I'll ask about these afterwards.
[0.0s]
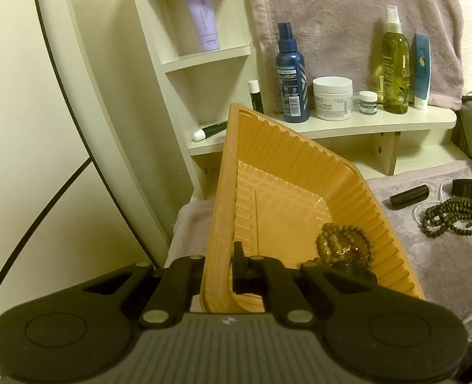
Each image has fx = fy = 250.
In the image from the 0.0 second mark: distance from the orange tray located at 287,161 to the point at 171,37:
10 inches.
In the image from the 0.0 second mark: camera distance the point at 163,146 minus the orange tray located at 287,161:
6 inches.
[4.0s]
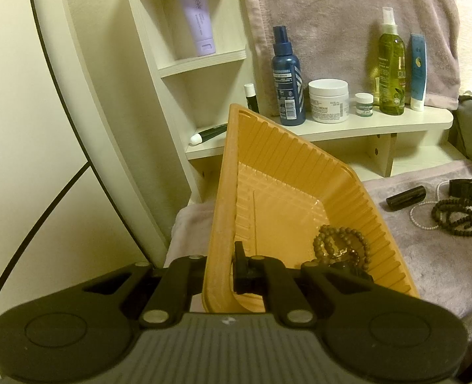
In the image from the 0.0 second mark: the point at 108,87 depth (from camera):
15 inches.
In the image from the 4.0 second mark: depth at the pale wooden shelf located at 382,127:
12 inches.
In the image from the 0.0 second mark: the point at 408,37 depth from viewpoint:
11 inches.
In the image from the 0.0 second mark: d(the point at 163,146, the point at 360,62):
16 inches.
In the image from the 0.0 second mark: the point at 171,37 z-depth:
12 inches.
